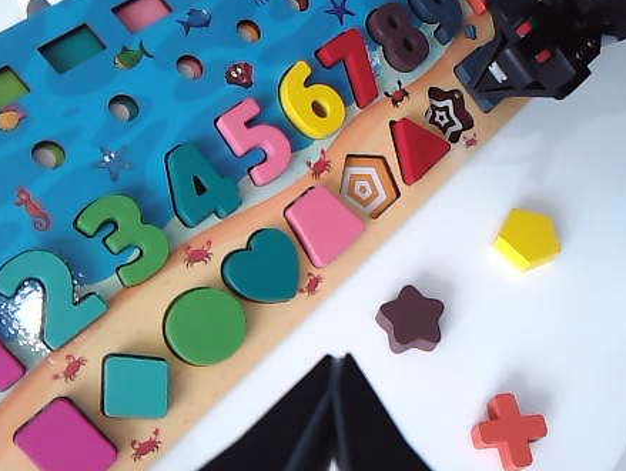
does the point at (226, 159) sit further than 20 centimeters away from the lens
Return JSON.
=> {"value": true}
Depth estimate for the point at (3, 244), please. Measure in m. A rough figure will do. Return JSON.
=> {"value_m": 0.29}
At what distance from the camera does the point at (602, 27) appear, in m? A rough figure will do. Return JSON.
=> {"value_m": 0.30}
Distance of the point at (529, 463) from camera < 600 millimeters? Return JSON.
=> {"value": true}
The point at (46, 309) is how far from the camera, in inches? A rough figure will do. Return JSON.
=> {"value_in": 11}
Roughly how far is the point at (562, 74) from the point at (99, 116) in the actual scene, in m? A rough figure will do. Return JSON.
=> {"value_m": 0.21}
